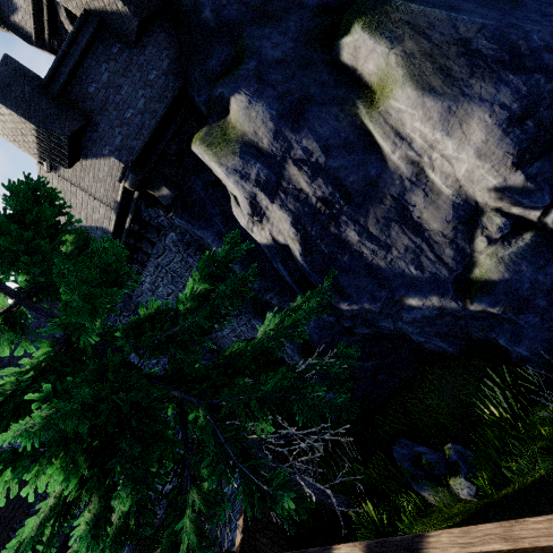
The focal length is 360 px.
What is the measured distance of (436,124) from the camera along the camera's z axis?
564cm

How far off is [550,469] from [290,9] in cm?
904

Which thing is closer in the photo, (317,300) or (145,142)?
(317,300)

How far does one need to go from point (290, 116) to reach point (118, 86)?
4685 mm

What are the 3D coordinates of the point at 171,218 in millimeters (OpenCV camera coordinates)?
(-3165, -1828, 11174)

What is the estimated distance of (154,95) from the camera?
8779mm

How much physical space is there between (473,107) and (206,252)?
4933mm

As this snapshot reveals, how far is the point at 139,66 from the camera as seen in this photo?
28.1 ft

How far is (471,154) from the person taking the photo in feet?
18.0

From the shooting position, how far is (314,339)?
31.6ft

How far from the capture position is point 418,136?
5.97 m

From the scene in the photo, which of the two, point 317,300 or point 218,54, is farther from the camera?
point 218,54

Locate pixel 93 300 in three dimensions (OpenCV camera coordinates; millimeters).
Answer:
(-2371, 292, 4927)

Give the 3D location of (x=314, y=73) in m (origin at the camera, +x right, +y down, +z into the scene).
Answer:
(0.75, -4.00, 6.79)

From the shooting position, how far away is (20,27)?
12.3 m

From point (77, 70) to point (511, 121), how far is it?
932 centimetres

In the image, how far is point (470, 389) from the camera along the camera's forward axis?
272 inches

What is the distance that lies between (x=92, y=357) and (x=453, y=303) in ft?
20.7

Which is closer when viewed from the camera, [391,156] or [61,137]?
[391,156]

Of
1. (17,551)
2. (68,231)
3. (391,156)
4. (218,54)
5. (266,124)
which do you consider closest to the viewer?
(17,551)

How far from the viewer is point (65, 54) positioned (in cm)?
838

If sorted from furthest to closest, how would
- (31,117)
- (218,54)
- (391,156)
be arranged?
1. (31,117)
2. (218,54)
3. (391,156)

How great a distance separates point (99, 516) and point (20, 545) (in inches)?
43.2
